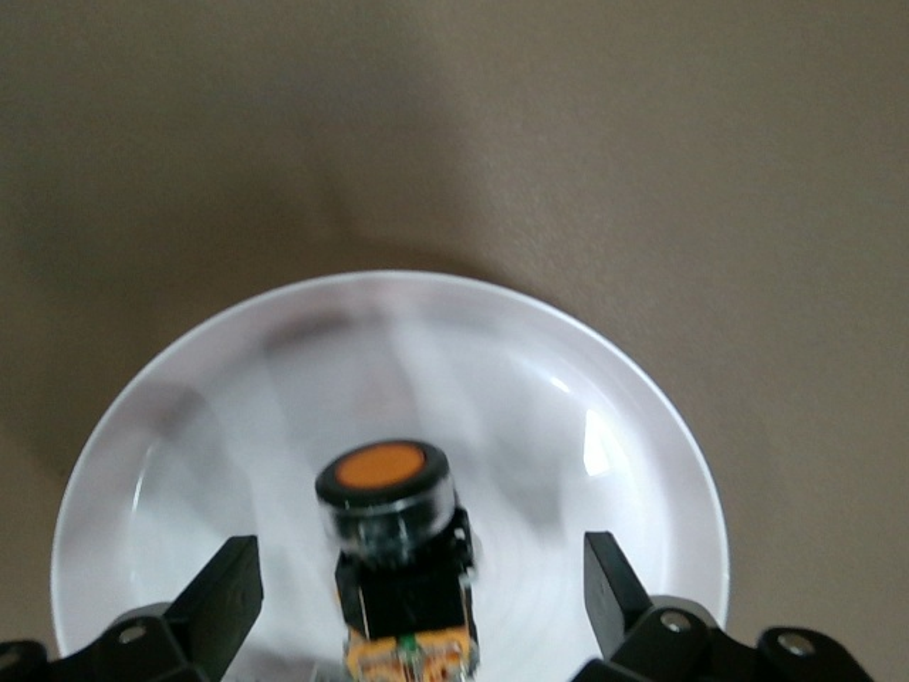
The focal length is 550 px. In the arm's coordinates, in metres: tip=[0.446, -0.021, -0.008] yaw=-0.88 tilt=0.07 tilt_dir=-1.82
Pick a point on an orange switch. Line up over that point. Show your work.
Orange switch: pixel (392, 533)
Where the gripper would land: (421, 543)
Offset right in the image: about -0.006 m
Offset up in the image: about 0.021 m
Image right, in the arm's axes = (cos(yaw), sin(yaw)) = (cos(-0.88), sin(-0.88)) = (0.637, -0.771)
Image up, in the arm's axes = (-sin(yaw), cos(yaw)) = (0.771, 0.637)
Move = offset right * image right + offset up * image up = -0.006 * (0.637, -0.771) + 0.021 * (0.771, 0.637) = (0.012, 0.018) m
New position = tip + move = (0.446, -0.021) + (0.012, 0.018) = (0.458, -0.003) m
Length of the move = sqrt(0.012^2 + 0.018^2) = 0.022 m
Lined up to begin with (within 0.02 m)? 0.022 >= 0.02, so no
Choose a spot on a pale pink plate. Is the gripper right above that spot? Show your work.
Pale pink plate: pixel (598, 382)
Where the gripper would land: (421, 543)
Offset right in the image: about 0.050 m
Offset up in the image: about 0.049 m
Image right, in the arm's axes = (cos(yaw), sin(yaw)) = (cos(-0.88), sin(-0.88)) = (0.637, -0.771)
Image up, in the arm's axes = (-sin(yaw), cos(yaw)) = (0.771, 0.637)
Move = offset right * image right + offset up * image up = 0.050 * (0.637, -0.771) + 0.049 * (0.771, 0.637) = (0.070, -0.007) m
New position = tip + move = (0.446, -0.021) + (0.070, -0.007) = (0.516, -0.028) m
Length of the move = sqrt(0.070^2 + (-0.007)^2) = 0.070 m
Lined up (within 0.02 m)? 0.070 >= 0.02, so no
